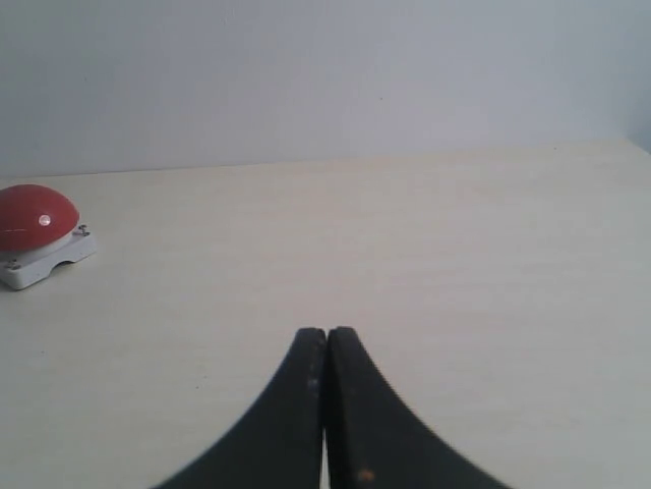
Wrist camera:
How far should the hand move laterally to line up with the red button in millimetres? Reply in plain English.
The horizontal offset in the image from the tool tip to the red button is 260 mm to the left.
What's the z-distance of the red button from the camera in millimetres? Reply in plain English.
Measured from the camera, the red button is 465 mm away.
